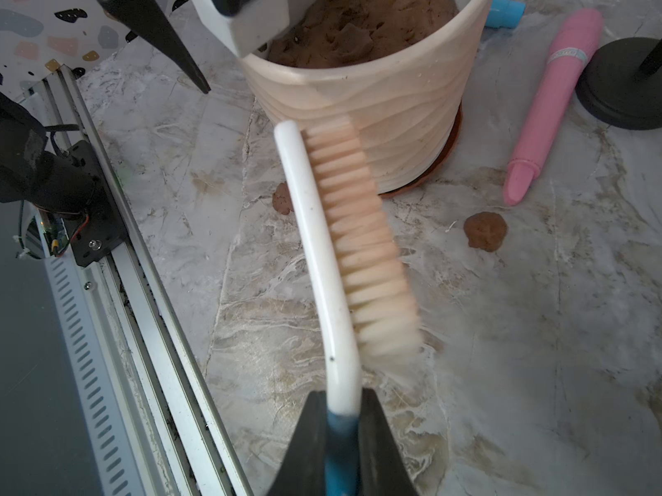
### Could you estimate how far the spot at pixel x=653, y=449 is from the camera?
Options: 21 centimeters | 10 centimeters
21 centimeters

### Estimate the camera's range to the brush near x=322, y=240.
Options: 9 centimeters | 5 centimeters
9 centimeters

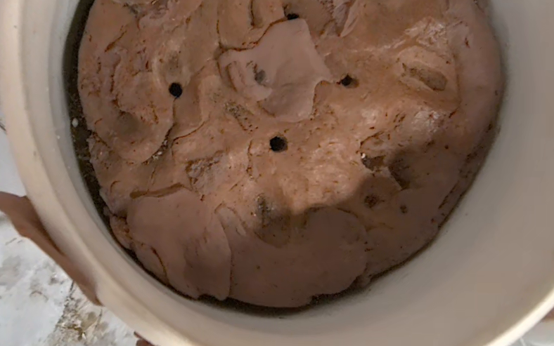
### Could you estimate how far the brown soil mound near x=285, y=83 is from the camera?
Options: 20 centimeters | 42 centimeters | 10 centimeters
20 centimeters

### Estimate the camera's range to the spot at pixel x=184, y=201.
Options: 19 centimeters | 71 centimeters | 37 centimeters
19 centimeters

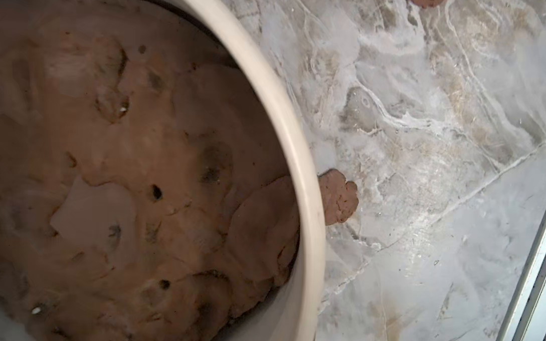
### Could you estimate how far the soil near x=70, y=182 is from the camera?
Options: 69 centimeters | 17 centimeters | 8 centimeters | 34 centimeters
17 centimeters

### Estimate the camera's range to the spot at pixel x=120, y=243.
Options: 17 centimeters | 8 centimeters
17 centimeters

